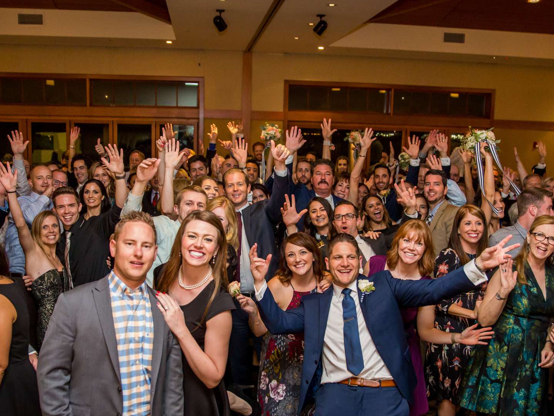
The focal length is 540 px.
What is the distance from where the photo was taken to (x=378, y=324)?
2.64 metres

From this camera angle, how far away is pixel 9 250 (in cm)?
393

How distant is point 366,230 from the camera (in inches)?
196

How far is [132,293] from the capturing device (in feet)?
6.76

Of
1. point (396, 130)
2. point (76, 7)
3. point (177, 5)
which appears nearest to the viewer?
point (177, 5)

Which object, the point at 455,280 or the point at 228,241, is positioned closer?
the point at 455,280

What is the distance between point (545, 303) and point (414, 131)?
7.99 meters

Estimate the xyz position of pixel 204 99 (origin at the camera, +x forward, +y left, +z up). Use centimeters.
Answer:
(1004, 133, 199)

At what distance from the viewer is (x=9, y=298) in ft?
7.45

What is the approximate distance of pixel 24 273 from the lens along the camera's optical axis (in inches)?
149

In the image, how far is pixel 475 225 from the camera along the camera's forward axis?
3435mm

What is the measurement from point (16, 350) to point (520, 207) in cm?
333

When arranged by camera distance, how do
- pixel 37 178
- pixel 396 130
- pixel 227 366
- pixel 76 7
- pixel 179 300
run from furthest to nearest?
pixel 396 130
pixel 76 7
pixel 37 178
pixel 227 366
pixel 179 300

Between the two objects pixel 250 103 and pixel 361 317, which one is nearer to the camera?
pixel 361 317

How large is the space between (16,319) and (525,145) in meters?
10.5

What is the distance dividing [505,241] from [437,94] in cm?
869

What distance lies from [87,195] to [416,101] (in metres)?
7.83

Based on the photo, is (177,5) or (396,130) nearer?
(177,5)

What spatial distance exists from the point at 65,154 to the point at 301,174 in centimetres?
490

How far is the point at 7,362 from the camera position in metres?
2.24

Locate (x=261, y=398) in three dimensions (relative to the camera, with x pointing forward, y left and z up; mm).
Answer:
(3078, 92, -1116)

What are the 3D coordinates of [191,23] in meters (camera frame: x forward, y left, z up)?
(8.06, 1.26, 2.70)

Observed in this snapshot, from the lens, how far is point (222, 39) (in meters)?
9.14
